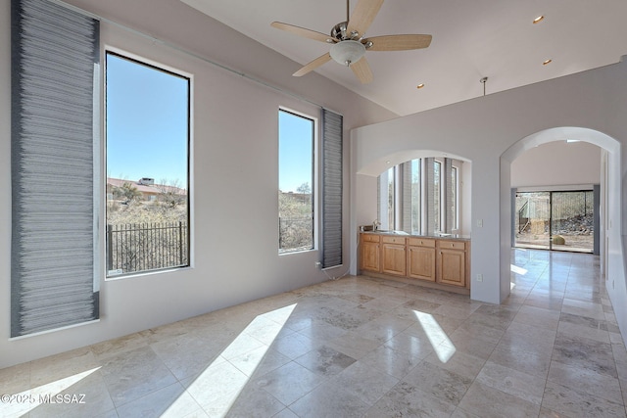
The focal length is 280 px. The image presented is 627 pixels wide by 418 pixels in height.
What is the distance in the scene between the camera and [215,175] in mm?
3768

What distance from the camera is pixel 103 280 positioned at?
2.92 meters

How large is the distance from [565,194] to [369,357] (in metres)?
10.2

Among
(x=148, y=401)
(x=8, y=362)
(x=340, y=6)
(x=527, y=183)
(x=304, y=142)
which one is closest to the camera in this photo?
(x=148, y=401)

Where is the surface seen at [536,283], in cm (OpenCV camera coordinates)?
(410, 137, 524)

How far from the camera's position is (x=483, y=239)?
4.22 meters

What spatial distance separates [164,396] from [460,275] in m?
4.29

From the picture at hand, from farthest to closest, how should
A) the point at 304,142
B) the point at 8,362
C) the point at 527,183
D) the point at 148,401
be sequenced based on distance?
the point at 527,183 > the point at 304,142 > the point at 8,362 > the point at 148,401

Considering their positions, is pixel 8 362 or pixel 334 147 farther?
pixel 334 147

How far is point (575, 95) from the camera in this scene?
3.45 meters

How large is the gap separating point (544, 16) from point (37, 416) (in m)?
6.67

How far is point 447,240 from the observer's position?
15.6 feet

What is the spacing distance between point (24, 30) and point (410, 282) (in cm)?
595

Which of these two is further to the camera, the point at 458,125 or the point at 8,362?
the point at 458,125

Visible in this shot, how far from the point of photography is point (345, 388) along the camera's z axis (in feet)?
7.15

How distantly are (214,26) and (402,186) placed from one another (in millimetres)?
5863

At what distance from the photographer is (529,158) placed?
9.30 meters

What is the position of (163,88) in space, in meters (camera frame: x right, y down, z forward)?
(-1.82, -1.45, 3.44)

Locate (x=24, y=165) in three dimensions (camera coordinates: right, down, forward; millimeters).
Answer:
(-2531, -378, 2496)

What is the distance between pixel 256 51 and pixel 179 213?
2.64 metres

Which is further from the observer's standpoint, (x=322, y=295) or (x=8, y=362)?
(x=322, y=295)

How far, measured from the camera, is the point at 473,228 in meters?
4.33

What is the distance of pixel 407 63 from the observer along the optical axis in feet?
16.3
